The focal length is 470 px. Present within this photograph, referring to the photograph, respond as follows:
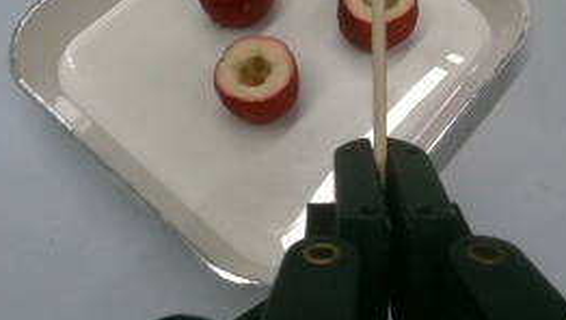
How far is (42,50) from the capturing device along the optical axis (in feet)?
0.613

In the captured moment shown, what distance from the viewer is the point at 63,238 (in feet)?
0.544

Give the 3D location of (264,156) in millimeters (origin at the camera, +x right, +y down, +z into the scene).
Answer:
(-6, -1, 167)

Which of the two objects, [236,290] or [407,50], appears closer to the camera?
[236,290]

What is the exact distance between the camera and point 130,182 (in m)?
0.157

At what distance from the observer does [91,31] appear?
0.199 meters

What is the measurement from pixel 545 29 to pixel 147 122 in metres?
0.159

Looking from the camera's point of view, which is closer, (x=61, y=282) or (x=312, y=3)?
(x=61, y=282)

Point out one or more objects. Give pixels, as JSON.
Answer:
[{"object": "thin wooden skewer", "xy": [379, 22]}]

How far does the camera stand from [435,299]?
74 mm

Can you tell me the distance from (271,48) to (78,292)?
10.1cm

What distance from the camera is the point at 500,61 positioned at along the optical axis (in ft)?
0.513

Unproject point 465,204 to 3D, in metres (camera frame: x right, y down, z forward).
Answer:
(0.062, 0.015, 0.153)

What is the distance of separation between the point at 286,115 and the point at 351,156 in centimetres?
8.0

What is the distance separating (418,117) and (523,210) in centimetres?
4.8

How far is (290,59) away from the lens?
159 millimetres

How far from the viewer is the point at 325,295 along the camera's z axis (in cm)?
6.2

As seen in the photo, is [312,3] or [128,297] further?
[312,3]
